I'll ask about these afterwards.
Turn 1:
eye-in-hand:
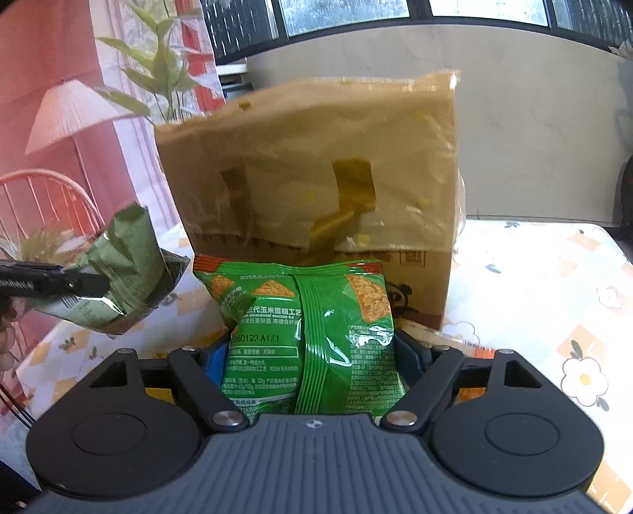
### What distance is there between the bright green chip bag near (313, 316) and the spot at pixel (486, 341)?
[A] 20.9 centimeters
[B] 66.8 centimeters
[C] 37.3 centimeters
A

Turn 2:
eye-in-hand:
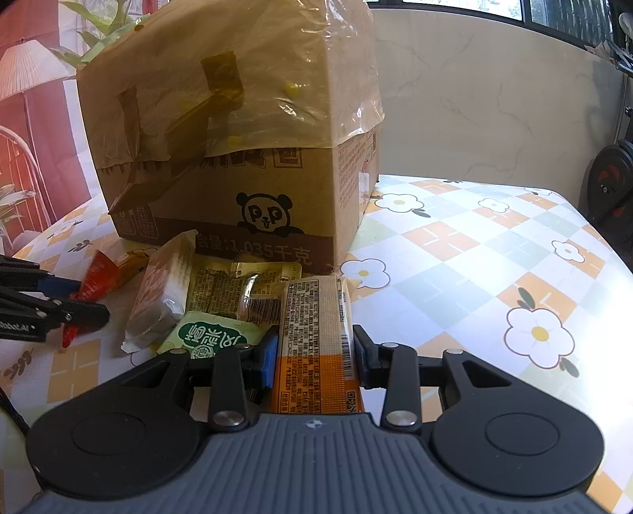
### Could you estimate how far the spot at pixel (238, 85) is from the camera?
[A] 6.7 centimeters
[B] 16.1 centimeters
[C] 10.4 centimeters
B

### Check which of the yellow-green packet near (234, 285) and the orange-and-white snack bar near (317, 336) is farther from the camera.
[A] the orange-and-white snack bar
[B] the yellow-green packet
B

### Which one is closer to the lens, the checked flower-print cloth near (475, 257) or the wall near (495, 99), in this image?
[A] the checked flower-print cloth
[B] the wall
A

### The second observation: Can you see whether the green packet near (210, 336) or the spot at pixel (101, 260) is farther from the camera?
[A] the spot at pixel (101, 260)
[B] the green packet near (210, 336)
A

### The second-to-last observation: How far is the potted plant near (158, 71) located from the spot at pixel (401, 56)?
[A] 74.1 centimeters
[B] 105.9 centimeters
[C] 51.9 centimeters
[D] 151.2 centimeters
B

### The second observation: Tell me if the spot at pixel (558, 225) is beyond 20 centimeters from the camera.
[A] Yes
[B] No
A

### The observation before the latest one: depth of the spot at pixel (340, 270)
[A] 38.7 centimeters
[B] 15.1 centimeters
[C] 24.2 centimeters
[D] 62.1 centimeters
B

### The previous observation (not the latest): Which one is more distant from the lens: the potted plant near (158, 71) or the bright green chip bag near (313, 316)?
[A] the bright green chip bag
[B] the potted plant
B

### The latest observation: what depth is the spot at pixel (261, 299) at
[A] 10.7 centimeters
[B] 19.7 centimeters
B

